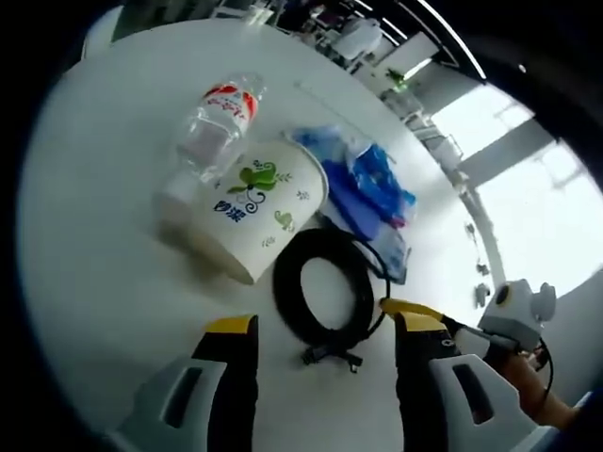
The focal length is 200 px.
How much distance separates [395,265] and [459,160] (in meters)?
2.417

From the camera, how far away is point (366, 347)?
0.571 feet

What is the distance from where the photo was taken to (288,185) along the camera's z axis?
11.1cm

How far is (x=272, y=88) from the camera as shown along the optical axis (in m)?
0.261

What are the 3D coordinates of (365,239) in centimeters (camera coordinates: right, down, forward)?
(5.1, 0.8, 22.9)

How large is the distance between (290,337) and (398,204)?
238mm

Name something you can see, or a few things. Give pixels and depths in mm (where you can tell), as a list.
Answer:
- clear bottle (213, 127)
- table (85, 282)
- paper cup (247, 221): 92 mm
- coiled black cable (326, 294)

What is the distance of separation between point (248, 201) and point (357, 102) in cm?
57.9

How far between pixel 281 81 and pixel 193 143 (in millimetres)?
278

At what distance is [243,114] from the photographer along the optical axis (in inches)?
4.91

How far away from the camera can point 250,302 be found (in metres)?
0.129

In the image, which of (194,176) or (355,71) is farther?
(355,71)

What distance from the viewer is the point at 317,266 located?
0.585ft

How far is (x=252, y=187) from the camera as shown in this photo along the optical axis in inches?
3.89

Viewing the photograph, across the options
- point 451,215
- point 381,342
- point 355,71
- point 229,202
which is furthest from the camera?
point 355,71

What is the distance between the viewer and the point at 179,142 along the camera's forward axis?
0.134 m

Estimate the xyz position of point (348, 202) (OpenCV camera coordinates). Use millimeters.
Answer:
(30, -34, 226)

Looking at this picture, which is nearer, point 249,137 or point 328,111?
point 249,137
